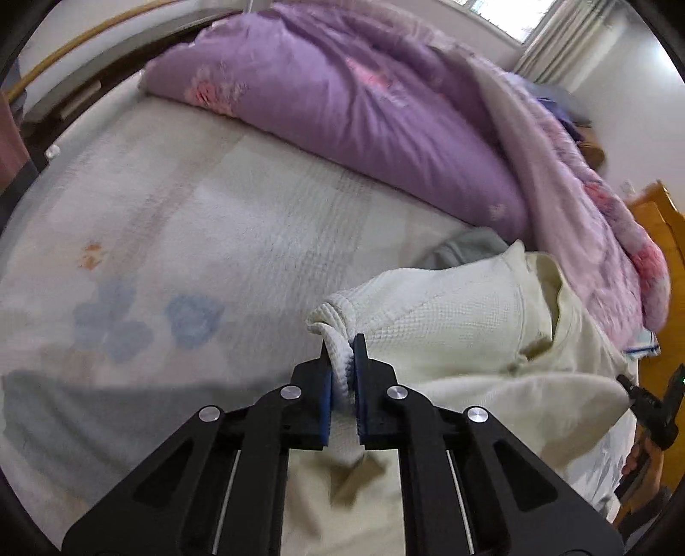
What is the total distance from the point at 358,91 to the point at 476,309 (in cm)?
35.3

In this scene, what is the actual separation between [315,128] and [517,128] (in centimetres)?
38.0

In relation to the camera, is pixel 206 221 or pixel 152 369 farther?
pixel 206 221

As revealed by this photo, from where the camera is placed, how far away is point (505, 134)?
38.4cm

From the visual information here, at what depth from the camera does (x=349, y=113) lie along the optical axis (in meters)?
0.32

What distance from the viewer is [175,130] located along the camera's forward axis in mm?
292

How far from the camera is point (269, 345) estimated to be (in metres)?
0.24

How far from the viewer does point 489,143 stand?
1.286ft

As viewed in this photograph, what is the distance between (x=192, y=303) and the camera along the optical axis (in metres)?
0.23

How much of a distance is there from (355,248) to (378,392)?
239mm

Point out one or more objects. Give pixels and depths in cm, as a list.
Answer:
- cream garment (463,325): 16.3 cm
- bed (214,223): 26.4 cm
- grey cloth (469,248): 35.0 cm

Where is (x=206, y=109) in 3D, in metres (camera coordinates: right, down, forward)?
(-0.222, -0.272, 0.323)

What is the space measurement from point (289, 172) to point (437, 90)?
37.7 centimetres

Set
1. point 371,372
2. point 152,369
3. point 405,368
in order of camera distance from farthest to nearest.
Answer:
point 152,369
point 405,368
point 371,372

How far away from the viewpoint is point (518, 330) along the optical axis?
0.17 m

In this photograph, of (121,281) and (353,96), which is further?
(353,96)

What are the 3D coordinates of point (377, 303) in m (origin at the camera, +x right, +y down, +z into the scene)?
(0.021, 0.016, 0.156)

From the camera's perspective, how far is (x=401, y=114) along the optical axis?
0.34m
